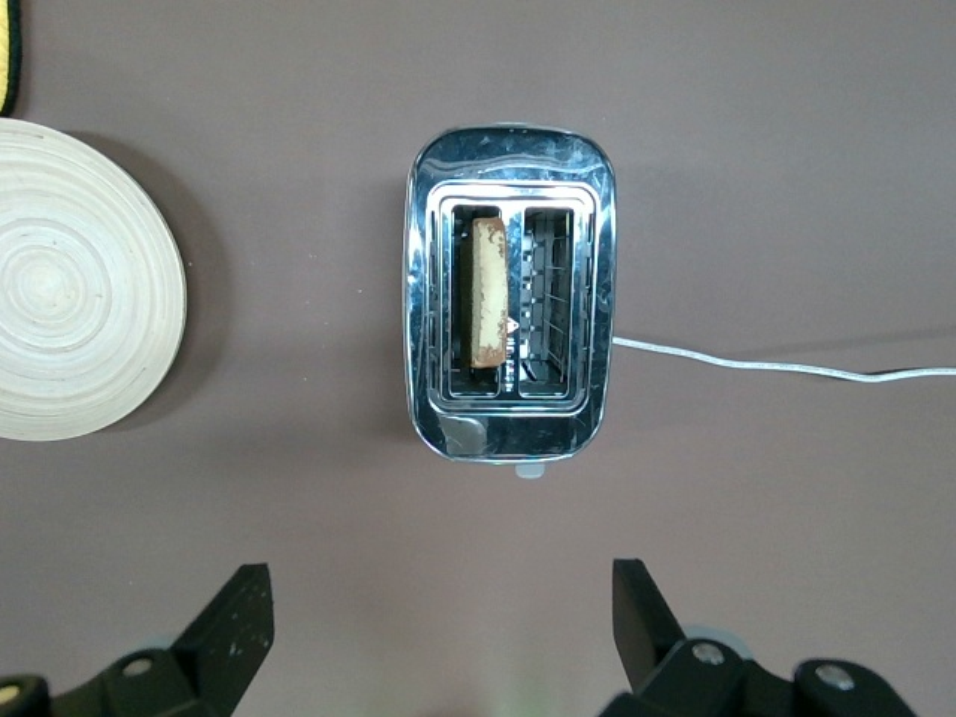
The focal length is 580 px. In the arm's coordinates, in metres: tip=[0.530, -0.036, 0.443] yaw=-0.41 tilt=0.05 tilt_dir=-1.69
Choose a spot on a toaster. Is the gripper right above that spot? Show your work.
Toaster: pixel (507, 292)
Where the gripper would land: (458, 380)
Offset right in the picture: about 0.035 m
Offset up in the picture: about 0.068 m
Picture right, in the arm's axes = (cos(yaw), sin(yaw)) = (cos(-0.41), sin(-0.41)) = (0.917, -0.399)
Picture up, in the arm's axes = (-sin(yaw), cos(yaw)) = (0.399, 0.917)
Move = offset right * picture right + offset up * picture up = 0.035 * (0.917, -0.399) + 0.068 * (0.399, 0.917) = (0.059, 0.048) m
Target = tip + move = (0.530, -0.036) + (0.059, 0.048) = (0.589, 0.012) m
Length of the move = sqrt(0.059^2 + 0.048^2) = 0.076 m
Lined up (within 0.02 m)? 0.076 >= 0.02, so no
